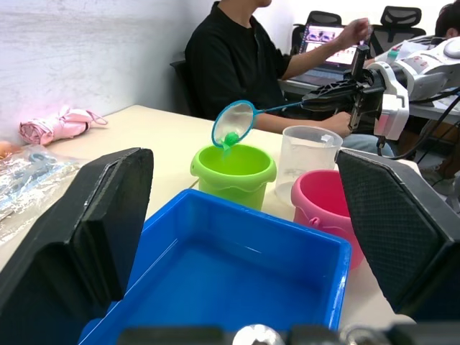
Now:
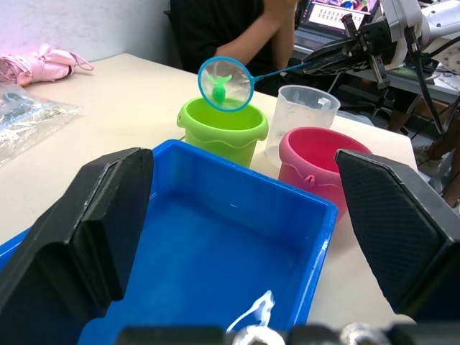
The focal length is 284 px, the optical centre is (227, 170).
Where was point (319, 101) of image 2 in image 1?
[322, 138]
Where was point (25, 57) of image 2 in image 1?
[47, 119]
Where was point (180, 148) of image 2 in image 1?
[195, 196]
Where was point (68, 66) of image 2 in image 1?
[85, 123]
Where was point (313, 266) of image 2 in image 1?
[333, 305]
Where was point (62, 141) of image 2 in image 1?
hidden
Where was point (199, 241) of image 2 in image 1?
[219, 286]
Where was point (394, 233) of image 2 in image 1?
on the gripper
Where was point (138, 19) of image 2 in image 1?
[146, 73]
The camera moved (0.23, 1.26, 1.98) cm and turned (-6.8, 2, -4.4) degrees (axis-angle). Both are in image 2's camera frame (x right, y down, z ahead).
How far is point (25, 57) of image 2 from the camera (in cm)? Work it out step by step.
In image 1: (47, 119)
Lens distortion: small
Without the rotation = (47, 119) rotated by (6.8, -2, 4.4) degrees = (33, 67)
Parallax in y = 67 - 57 = 10 px
Pixels from centre = 67 - 170 = -103 px
Depth = (focal length * move down - pixels from centre * move ahead) / parallax = (284 * 1.26 - (-103) * 1.98) / 10 = (357.84 - (-203.94)) / 10 = 561.78 / 10 = 56.2 cm
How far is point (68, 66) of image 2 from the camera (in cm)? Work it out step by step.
In image 1: (85, 123)
Lens distortion: small
Without the rotation = (85, 123) rotated by (6.8, -2, 4.4) degrees = (73, 74)
Parallax in y = 74 - 66 = 8 px, too small to triangulate
Depth by eye ~ 63.9 cm
